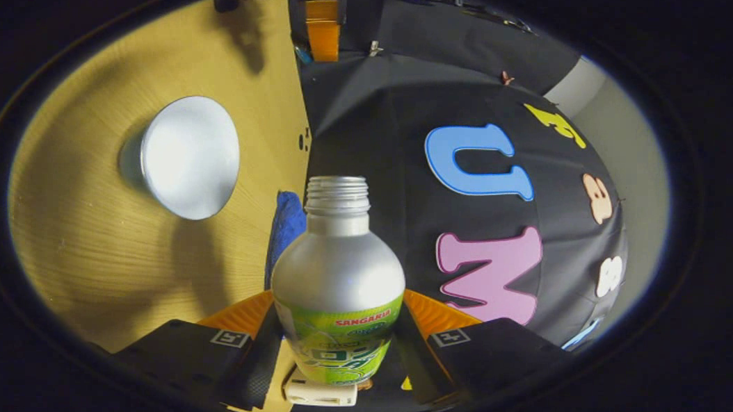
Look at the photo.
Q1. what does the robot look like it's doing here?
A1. It seems to be holding a bottle in its gripper near a cup or bowl on the table, possibly to pour.

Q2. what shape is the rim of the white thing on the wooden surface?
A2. It's round, though it looks a bit oval from this angle.

Q3. Find the difference in distance from the camera, pixel (435, 137) versus pixel (412, 363).
A3. 48.7 cm

Q4. How far away from the viewer does pixel (369, 142) sit?
A4. 59.2 cm

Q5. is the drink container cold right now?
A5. Can't tell its temperature from a photo.

Q6. Determine whether pixel (277, 299) is located at a distance greater than 4 cm from the camera. (yes/no)
A6. yes

